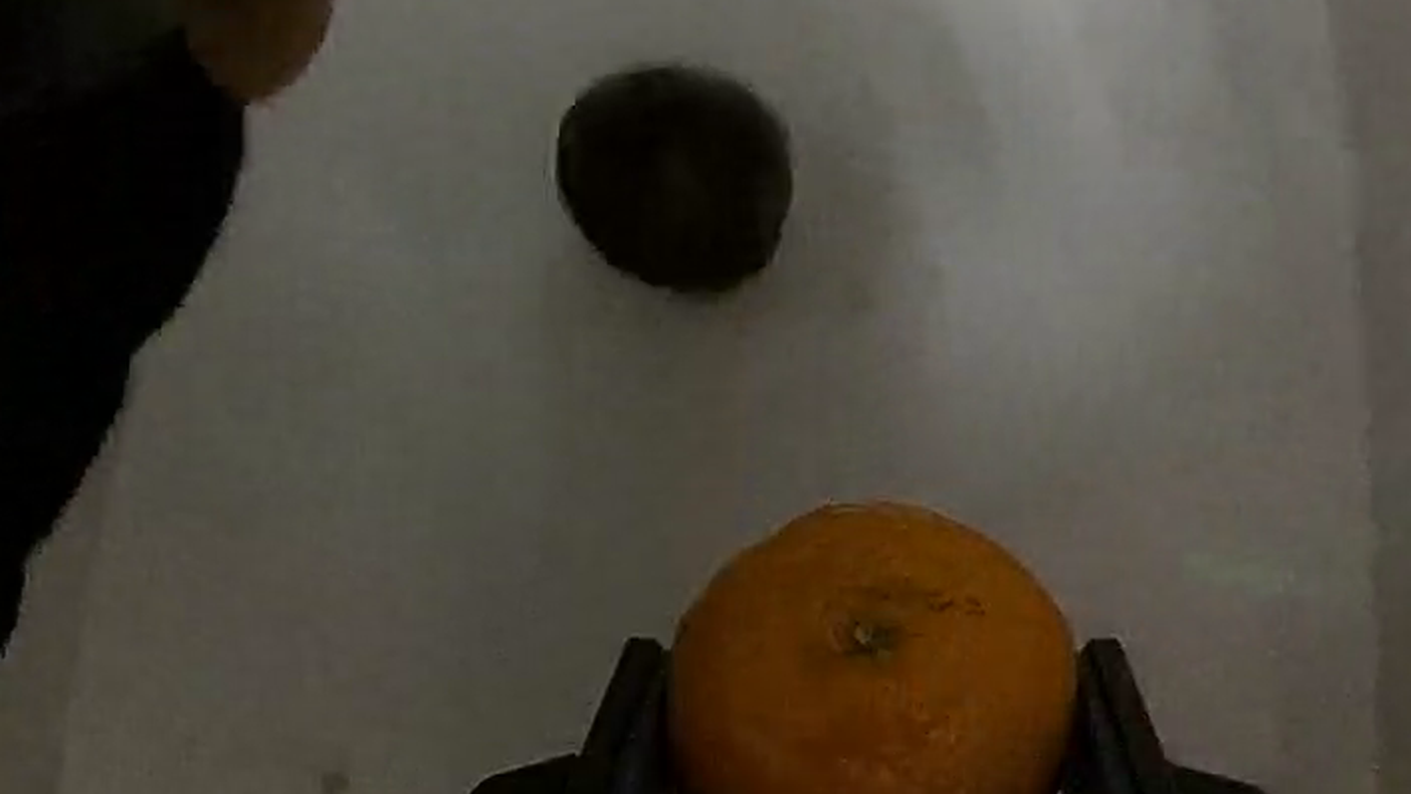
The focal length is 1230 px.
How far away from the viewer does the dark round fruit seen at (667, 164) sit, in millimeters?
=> 207 millimeters
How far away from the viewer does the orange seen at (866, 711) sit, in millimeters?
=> 100 millimeters
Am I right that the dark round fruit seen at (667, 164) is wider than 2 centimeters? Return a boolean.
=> true
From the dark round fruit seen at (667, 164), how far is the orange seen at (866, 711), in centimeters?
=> 13.0 centimeters
